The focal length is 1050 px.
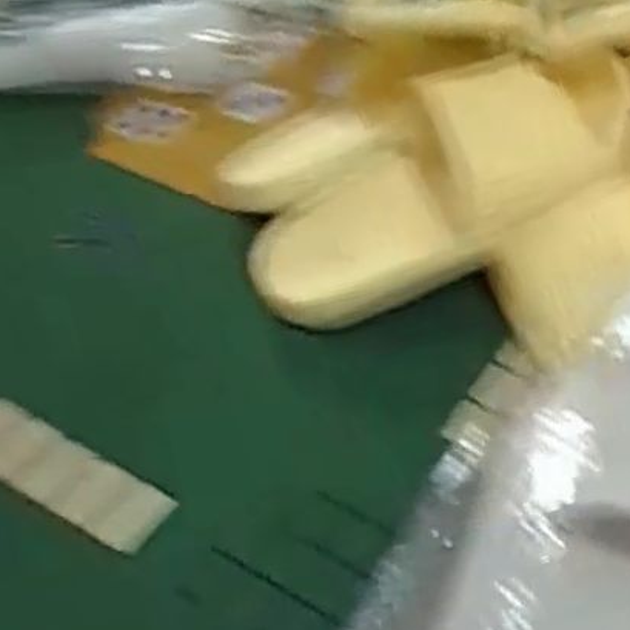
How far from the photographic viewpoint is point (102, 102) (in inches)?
33.19

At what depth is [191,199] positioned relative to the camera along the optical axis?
756 mm

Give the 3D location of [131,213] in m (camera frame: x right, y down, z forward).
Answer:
(-0.124, -0.070, 0.757)

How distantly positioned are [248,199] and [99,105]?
19.3cm

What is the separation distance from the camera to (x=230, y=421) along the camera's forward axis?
71.2 cm

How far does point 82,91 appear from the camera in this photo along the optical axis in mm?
856

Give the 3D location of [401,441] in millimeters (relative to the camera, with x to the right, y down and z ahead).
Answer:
(57, 82, 677)

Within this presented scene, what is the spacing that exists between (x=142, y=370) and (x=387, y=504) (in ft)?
0.759

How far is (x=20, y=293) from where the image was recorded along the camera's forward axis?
74.4 centimetres

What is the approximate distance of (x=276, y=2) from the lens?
2.897 feet

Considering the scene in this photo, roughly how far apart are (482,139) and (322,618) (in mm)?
291

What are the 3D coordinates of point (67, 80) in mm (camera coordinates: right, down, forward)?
(-189, -182, 861)

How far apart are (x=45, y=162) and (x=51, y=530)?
31.0 cm

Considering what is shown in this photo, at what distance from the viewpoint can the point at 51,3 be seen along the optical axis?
0.896m

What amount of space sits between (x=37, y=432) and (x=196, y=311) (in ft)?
0.438

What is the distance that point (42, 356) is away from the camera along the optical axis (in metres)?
0.734

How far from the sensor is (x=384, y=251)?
25.41 inches
